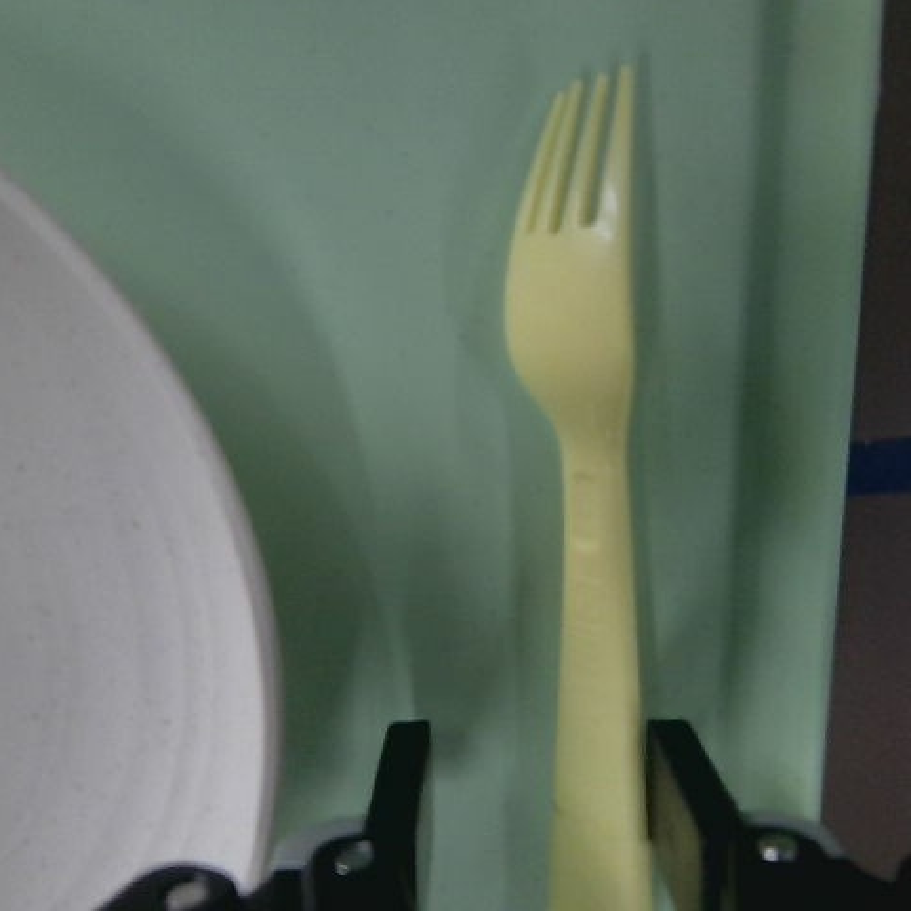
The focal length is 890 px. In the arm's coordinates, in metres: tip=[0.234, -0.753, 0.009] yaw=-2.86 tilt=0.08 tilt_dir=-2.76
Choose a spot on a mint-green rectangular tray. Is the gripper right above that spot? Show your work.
Mint-green rectangular tray: at (288, 172)
Going straight down, the gripper lands at: (538, 775)
Error right in the picture ≈ -0.039 m
Error up in the picture ≈ 0.105 m
Picture right, in the arm's axes = (cos(yaw), sin(yaw)) = (cos(-2.86), sin(-2.86)) = (-0.961, -0.278)
Picture up, in the arm's axes = (-sin(yaw), cos(yaw)) = (0.278, -0.961)
Move = error right · picture right + error up · picture up = -0.039 · (-0.961, -0.278) + 0.105 · (0.278, -0.961) = (0.067, -0.090) m
New position = tip + move = (0.234, -0.753) + (0.067, -0.090) = (0.301, -0.843) m
Distance to move = √(0.067² + (-0.090)²) = 0.112 m
Lined up (within 0.02 m)? 0.112 ≥ 0.02, so no
